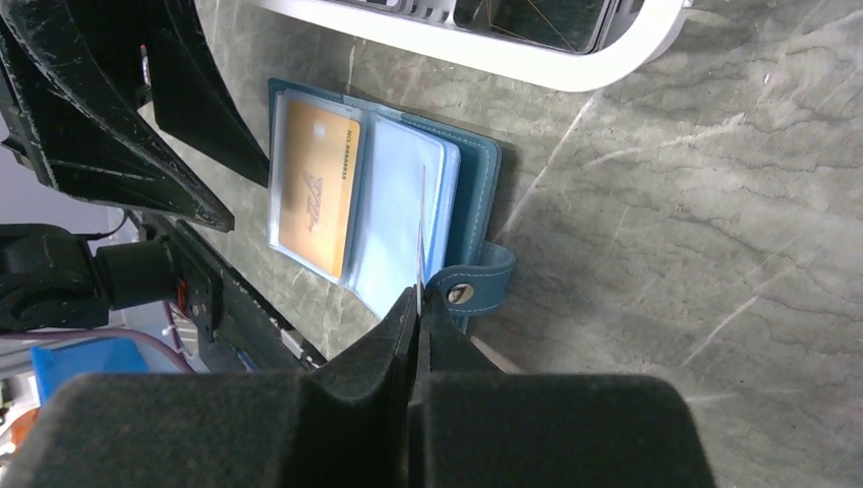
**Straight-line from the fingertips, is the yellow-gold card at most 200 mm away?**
yes

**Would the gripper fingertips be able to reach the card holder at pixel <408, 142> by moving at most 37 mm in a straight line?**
no

